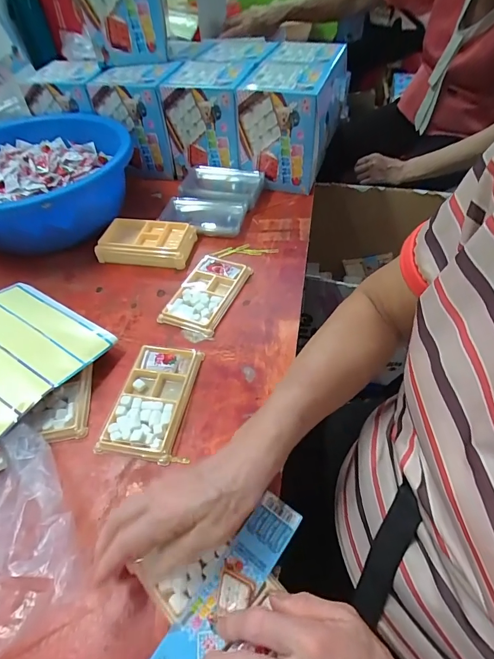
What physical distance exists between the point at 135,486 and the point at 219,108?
0.585 meters

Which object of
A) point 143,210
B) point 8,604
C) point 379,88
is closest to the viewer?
point 8,604

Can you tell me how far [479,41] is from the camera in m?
0.874

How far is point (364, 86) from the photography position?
1798mm

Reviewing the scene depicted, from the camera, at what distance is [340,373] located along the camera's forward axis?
0.333 meters

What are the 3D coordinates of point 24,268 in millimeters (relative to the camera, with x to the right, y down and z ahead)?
(-360, -98, 601)

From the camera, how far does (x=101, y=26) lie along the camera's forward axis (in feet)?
2.038

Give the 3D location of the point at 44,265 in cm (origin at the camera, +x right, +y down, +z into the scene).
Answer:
(-32.1, -10.2, 58.9)

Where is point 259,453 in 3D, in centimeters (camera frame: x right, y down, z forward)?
(1.0, 9.5, 28.7)

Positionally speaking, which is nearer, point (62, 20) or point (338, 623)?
point (338, 623)

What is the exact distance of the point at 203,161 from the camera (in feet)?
2.271

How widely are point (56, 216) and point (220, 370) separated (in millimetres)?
333

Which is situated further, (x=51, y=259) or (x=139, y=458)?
(x=51, y=259)

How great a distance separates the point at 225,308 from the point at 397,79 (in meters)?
1.946

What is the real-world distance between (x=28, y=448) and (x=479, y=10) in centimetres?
124.1

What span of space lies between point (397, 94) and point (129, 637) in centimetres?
227.1

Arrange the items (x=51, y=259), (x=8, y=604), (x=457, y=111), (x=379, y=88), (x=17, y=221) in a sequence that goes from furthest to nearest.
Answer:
(x=379, y=88) → (x=457, y=111) → (x=51, y=259) → (x=17, y=221) → (x=8, y=604)

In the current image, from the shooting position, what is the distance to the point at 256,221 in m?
0.640

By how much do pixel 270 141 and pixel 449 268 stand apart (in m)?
0.482

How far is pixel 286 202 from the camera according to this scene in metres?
0.682

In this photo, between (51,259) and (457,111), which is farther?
(457,111)

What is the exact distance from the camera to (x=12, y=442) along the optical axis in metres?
0.363

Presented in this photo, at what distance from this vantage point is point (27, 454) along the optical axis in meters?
0.354
